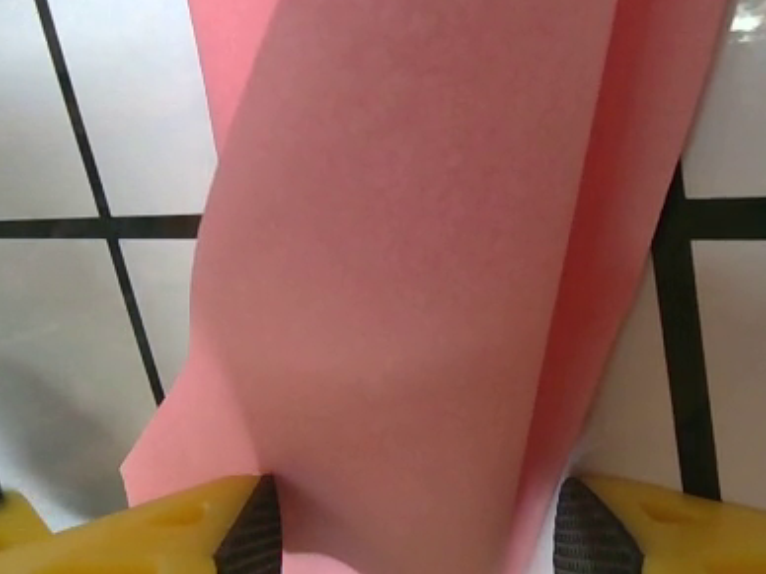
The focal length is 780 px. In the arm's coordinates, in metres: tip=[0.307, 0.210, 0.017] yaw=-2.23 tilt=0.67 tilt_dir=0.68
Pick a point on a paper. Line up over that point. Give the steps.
Paper: pixel (403, 194)
Where the gripper would land: (427, 510)
Gap right in the image ~ 0.002 m
Gap up in the image ~ 0.042 m
Image right, in the arm's axes = (cos(yaw), sin(yaw)) = (cos(-2.23), sin(-2.23)) = (-0.612, -0.790)
Image up, in the arm's axes = (-sin(yaw), cos(yaw)) = (0.790, -0.612)
Move = gap right * image right + gap up * image up = 0.002 * (-0.612, -0.790) + 0.042 * (0.790, -0.612) = (0.032, -0.027) m
New position = tip + move = (0.307, 0.210) + (0.032, -0.027) = (0.339, 0.183) m
Distance to move = sqrt(0.032**2 + (-0.027)**2) = 0.042 m
Already lined up (within 0.02 m)? 0.042 >= 0.02, so no
